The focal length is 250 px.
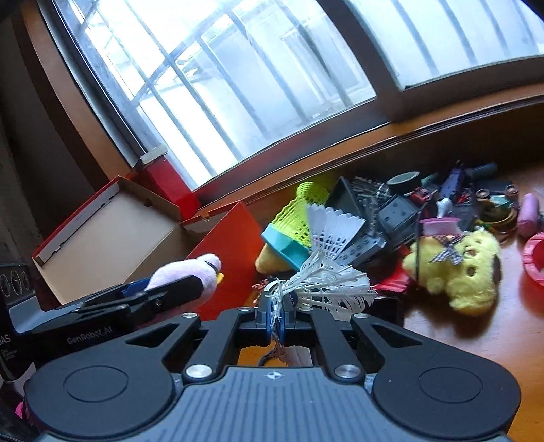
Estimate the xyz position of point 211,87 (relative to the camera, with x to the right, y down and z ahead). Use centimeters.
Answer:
(-17.5, -41.4, 59.6)

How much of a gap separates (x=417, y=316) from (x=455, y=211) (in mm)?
139

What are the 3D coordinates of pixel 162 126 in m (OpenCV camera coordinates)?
(-0.374, -0.370, 0.726)

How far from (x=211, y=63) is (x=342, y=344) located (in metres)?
0.716

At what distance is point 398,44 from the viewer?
0.384 metres

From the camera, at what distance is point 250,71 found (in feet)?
1.770

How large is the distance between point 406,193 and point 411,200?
0.073 feet

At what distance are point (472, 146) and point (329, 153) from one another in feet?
0.820

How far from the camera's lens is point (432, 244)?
194 millimetres

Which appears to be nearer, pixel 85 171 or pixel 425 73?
pixel 425 73

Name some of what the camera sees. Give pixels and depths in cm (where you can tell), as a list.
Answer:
- whole box (112, 234): 51.9 cm
- yellow-green plastic shuttlecock (299, 214)
- clean white feather shuttlecock (333, 227): 25.1 cm
- checked bow (449, 249): 18.0 cm
- pink toy (190, 271)
- worn white feather shuttlecock (326, 289): 13.0 cm

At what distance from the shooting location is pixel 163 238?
53.7cm

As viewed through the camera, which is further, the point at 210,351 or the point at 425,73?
the point at 425,73

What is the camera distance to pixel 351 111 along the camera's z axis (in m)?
0.438

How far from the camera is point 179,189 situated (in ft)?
2.164

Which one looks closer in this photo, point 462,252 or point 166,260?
point 462,252

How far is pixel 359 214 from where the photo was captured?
285mm

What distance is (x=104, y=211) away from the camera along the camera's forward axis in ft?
1.817
